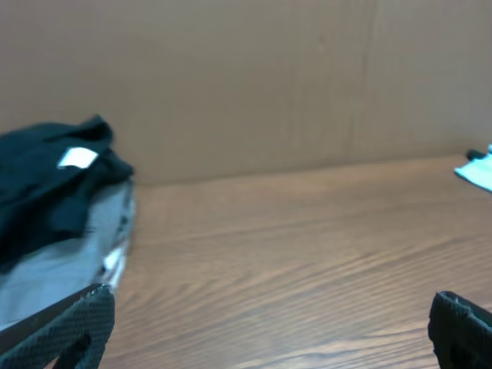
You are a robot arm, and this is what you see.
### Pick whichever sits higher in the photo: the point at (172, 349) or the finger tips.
the finger tips

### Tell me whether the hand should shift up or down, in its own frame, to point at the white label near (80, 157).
down

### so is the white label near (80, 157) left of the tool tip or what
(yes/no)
yes

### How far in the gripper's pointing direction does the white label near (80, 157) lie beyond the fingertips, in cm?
approx. 27.0cm

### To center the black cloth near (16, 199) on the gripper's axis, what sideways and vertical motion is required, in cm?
25.5cm to the left, 8.4cm down

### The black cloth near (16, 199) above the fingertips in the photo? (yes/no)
yes

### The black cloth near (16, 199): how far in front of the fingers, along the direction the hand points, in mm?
approx. 216mm

